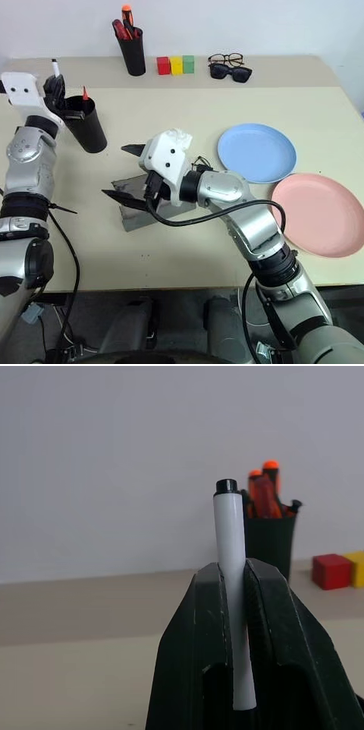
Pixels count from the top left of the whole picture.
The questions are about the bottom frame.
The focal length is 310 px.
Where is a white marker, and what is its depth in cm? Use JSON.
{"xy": [228, 559], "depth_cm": 9.4}
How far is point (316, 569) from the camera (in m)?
0.485
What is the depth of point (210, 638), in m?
0.063
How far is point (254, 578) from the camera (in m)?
0.081
